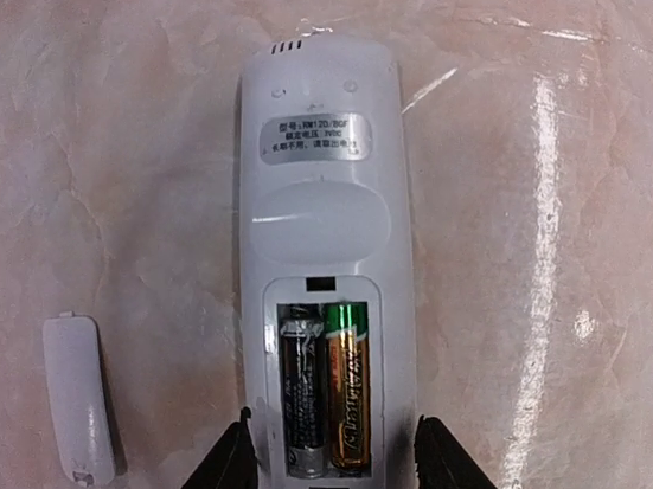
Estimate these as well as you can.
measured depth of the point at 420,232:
11.6 cm.
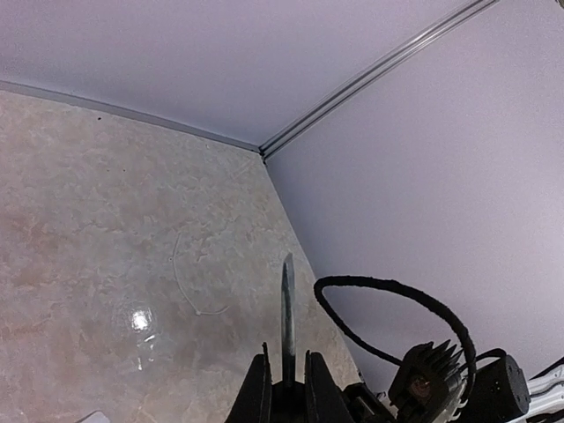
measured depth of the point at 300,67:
61.9 cm.
